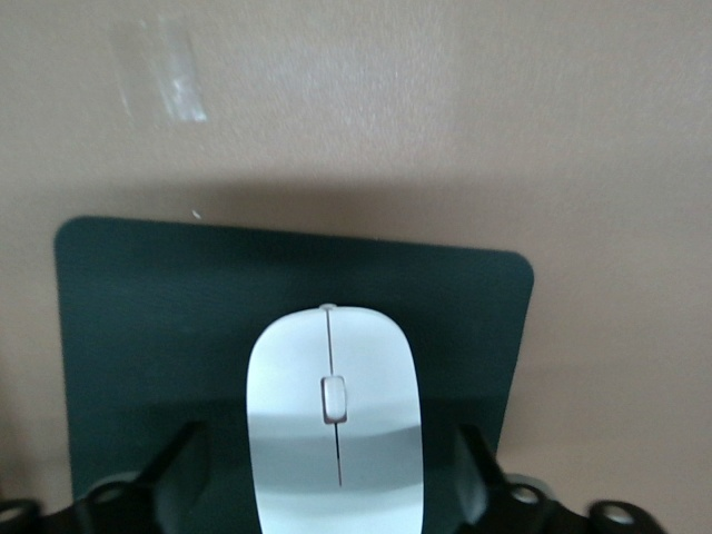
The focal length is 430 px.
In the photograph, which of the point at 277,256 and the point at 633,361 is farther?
the point at 633,361

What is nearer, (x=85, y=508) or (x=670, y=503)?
(x=85, y=508)

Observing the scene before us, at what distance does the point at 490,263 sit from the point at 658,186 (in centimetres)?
6.8

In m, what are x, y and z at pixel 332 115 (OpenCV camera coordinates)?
(-0.009, -0.050, 0.138)

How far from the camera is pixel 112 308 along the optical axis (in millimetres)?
145

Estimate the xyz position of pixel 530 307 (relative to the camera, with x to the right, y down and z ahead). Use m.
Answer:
(0.064, 0.013, 0.162)

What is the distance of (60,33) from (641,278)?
0.694ft

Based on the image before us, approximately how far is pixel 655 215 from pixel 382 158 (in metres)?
0.104

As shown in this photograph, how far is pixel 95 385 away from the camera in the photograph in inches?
5.93

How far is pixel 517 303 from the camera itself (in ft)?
0.524

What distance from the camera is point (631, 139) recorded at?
0.150 m

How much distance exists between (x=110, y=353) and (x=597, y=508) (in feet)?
0.499

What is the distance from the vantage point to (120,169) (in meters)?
0.135

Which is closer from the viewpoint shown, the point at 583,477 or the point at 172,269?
the point at 172,269

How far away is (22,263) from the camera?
5.47 inches

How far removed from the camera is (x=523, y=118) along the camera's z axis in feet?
0.473

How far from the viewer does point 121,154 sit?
0.134m

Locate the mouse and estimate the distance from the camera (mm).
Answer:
(334,428), 143 mm
